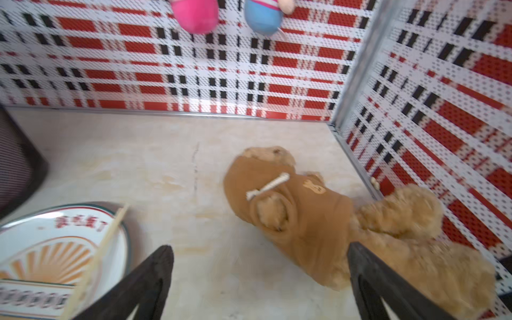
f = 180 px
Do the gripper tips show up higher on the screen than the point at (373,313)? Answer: Yes
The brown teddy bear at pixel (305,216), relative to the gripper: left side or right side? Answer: Right
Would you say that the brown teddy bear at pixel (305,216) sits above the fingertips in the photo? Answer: Yes
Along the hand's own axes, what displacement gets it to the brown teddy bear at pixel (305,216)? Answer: 2.0 inches right; 2.2 inches down; 3.5 inches forward
